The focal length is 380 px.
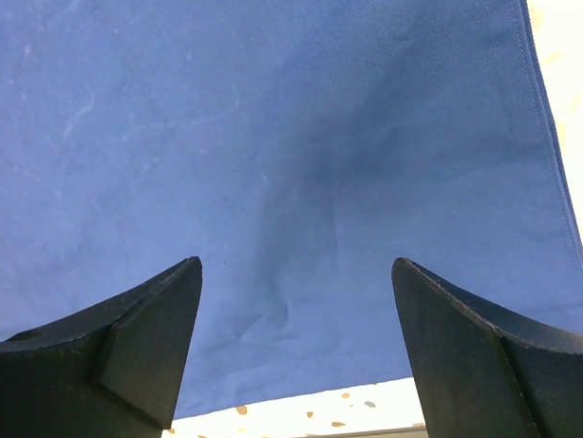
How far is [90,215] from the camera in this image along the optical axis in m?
0.257

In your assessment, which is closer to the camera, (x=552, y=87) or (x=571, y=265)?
(x=552, y=87)

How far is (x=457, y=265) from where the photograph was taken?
21.1 centimetres

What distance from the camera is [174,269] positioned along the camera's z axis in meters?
0.128

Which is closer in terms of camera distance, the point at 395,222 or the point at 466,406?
the point at 466,406

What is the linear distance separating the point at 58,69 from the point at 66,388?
209mm

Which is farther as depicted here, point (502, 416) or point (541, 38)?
point (541, 38)

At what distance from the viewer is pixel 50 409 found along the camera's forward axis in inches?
2.43

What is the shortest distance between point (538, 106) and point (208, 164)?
168 millimetres

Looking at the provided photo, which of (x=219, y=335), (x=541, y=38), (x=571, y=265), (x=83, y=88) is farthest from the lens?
(x=219, y=335)

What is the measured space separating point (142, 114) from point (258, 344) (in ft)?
0.575

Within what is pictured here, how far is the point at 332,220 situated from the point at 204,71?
10.5 cm

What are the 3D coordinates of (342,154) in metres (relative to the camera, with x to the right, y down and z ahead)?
(0.026, -0.033, 0.194)

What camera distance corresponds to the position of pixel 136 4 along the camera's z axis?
0.186m

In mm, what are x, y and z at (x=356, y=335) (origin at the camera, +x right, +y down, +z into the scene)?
(44, 80, 253)

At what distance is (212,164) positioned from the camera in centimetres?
21.6

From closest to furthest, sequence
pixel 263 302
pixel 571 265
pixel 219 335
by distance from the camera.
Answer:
pixel 571 265 < pixel 263 302 < pixel 219 335

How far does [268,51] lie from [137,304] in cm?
13.7

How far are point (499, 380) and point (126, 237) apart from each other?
244 mm

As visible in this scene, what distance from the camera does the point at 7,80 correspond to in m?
0.223

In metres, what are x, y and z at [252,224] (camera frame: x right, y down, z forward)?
(-0.024, 0.003, 0.226)

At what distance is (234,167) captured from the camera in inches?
8.38

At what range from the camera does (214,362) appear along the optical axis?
0.297m
